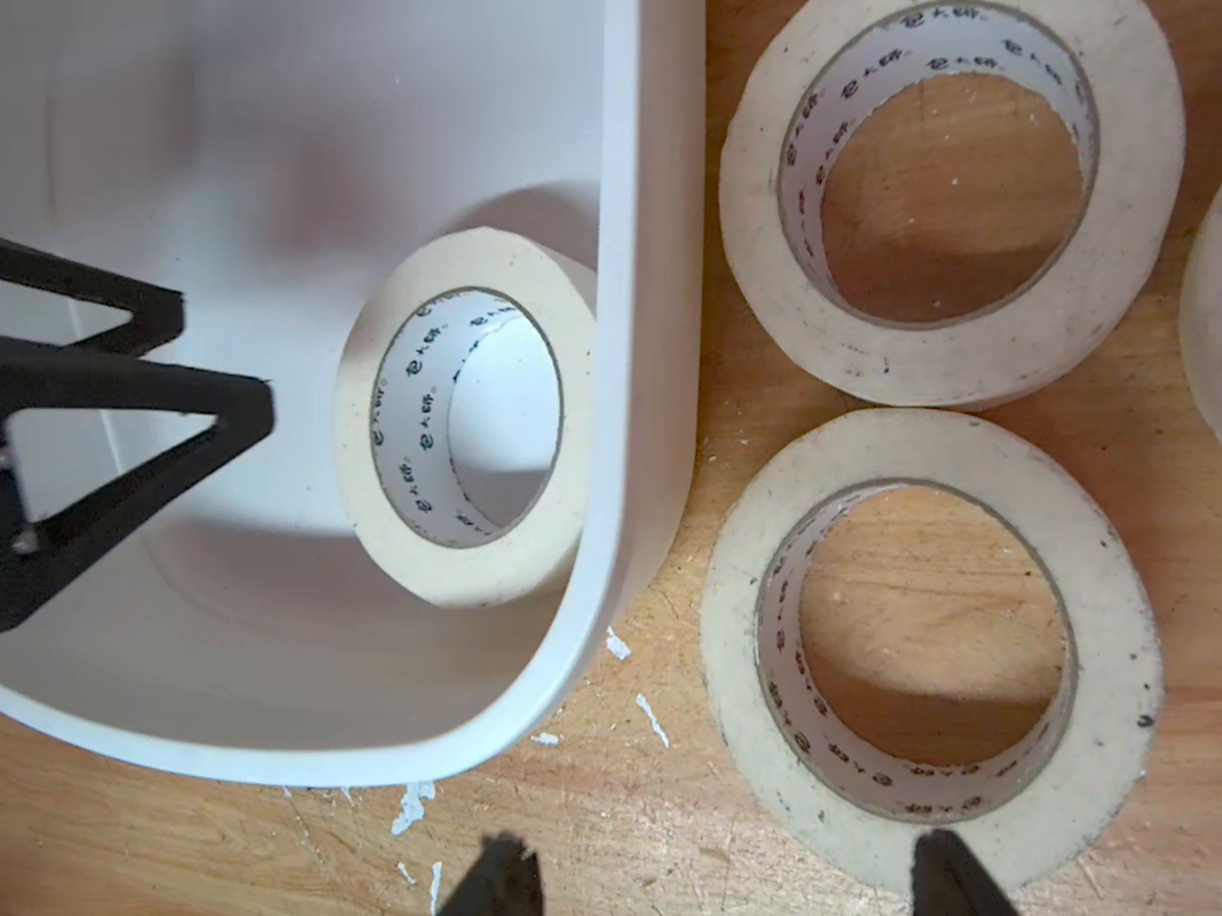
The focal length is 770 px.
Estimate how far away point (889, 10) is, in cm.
20.6
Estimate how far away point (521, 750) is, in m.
0.286
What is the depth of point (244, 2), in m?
0.364
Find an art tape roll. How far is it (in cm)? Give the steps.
Pixel: (1030, 805)
Opposite edges: (731, 751), (1125, 554)
Span in pixels = sqrt((1125 - 731)**2 + (751 - 554)**2) = 441 px
Physical span ~ 11.2 cm
Distance from the camera = focal length * physical span / span in pixels = 770 * 11.2 / 441 = 19.6 cm
